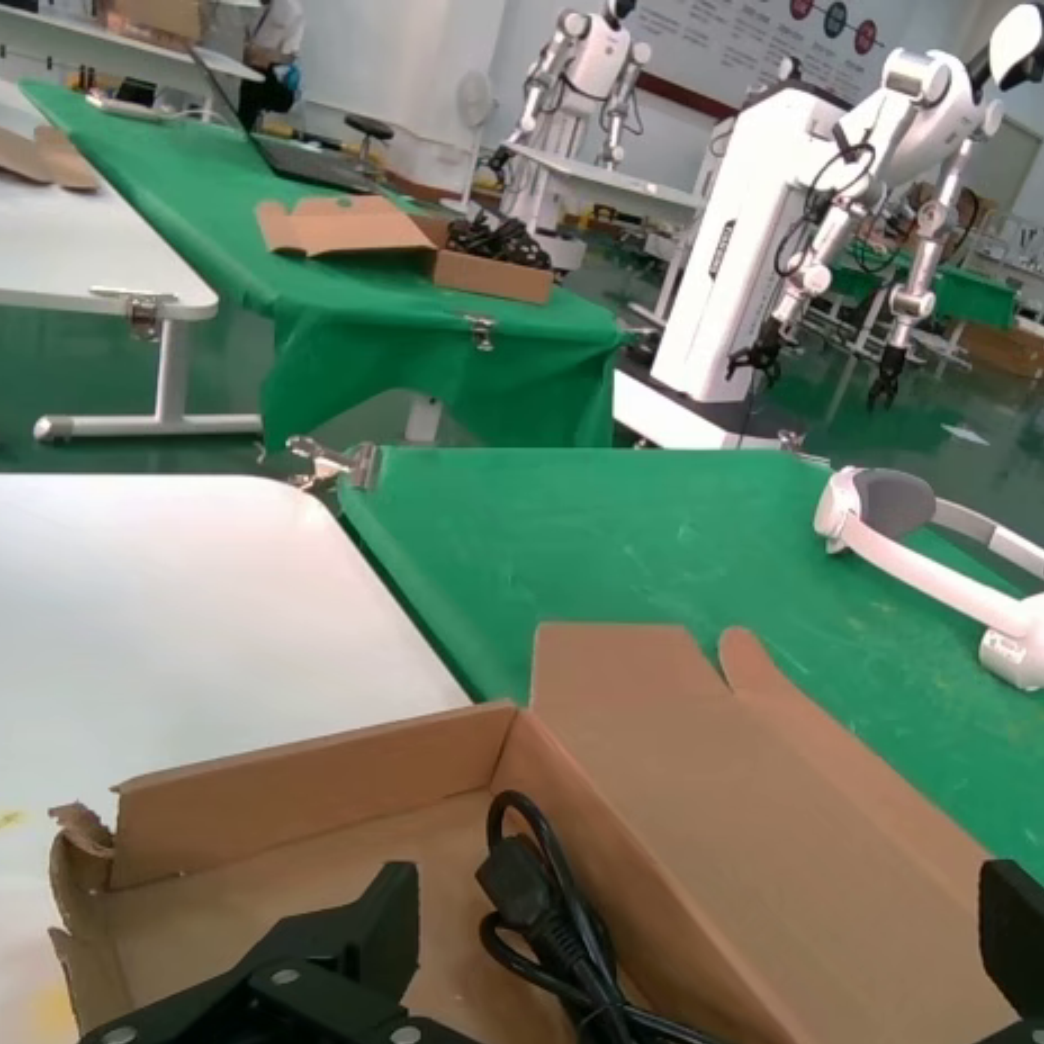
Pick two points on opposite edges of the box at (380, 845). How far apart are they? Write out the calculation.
Actual span ≈ 42.8 cm
Edge pixels: (54, 847), (972, 842)
Span in the image = √((972 - 54)² + (847 - 842)²) = 918 px
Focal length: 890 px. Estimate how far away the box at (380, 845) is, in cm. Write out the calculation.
Depth = focal length × actual span / span in the image = 890 × 42.8 / 918 = 41.5 cm
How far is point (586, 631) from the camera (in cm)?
47.7
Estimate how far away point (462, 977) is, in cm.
33.9
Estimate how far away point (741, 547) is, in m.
0.744
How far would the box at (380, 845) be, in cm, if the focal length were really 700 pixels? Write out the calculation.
Depth = focal length × actual span / span in the image = 700 × 42.8 / 918 = 32.6 cm
